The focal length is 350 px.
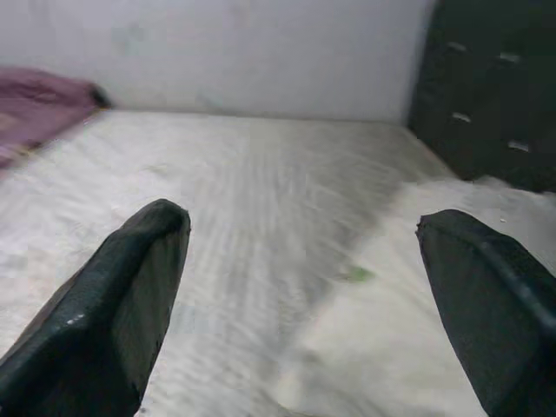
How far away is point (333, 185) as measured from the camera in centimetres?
101.0

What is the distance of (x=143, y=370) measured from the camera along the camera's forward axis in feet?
0.246

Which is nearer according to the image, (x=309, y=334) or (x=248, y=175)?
(x=309, y=334)

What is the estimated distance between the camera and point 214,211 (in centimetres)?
85.7

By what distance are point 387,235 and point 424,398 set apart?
269 millimetres

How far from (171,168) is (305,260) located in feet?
1.747

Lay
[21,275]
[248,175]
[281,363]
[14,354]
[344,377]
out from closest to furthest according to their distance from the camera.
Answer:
[14,354], [344,377], [281,363], [21,275], [248,175]

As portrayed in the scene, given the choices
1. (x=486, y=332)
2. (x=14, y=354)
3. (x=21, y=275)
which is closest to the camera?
(x=14, y=354)

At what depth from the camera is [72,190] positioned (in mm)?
911

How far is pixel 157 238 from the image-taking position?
0.077 meters

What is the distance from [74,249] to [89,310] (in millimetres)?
762

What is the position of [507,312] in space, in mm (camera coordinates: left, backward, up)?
(-43, -66, -20)

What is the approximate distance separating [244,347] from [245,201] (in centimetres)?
42.9

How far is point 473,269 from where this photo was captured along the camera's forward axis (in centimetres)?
7.6

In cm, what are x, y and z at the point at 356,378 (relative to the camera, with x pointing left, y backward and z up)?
(-9.3, -41.3, -20.3)

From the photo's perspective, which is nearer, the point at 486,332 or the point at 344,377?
the point at 486,332

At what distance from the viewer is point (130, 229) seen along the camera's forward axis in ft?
0.252

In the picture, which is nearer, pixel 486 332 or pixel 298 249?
pixel 486 332

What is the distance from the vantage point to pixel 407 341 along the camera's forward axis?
401 mm

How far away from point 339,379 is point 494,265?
0.411 metres

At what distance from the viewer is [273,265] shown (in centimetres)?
70.4

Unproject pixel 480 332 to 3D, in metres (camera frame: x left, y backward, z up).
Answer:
(-0.043, -0.075, -0.027)
